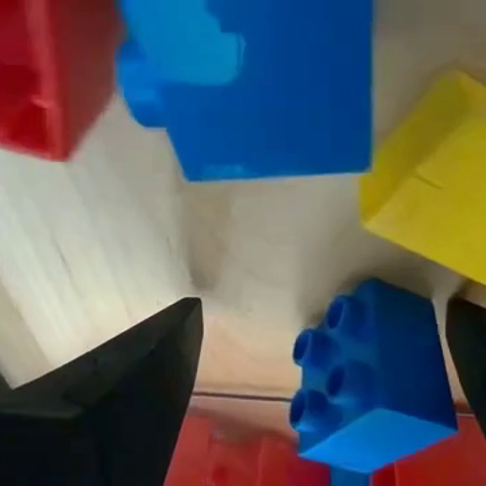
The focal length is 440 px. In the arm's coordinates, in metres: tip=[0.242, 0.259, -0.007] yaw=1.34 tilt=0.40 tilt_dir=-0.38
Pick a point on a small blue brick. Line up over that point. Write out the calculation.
Small blue brick: pixel (374, 371)
Where the gripper would land: (330, 323)
Offset right in the image ≈ 0.008 m
Offset up in the image ≈ 0.013 m (as if seen from straight overhead; perspective puts the point's pixel below the landing spot)
Image right, in the arm's axes = (cos(yaw), sin(yaw)) = (cos(1.34), sin(1.34)) = (0.229, 0.973)
Image up, in the arm's axes = (-sin(yaw), cos(yaw)) = (-0.973, 0.229)
Move = offset right * image right + offset up * image up = 0.008 * (0.229, 0.973) + 0.013 * (-0.973, 0.229) = (-0.011, 0.011) m
New position = tip + move = (0.242, 0.259) + (-0.011, 0.011) = (0.231, 0.270) m
Length of the move = sqrt((-0.011)^2 + 0.011^2) = 0.016 m
Lined up before moving (within 0.02 m)? 0.016 < 0.02, so yes
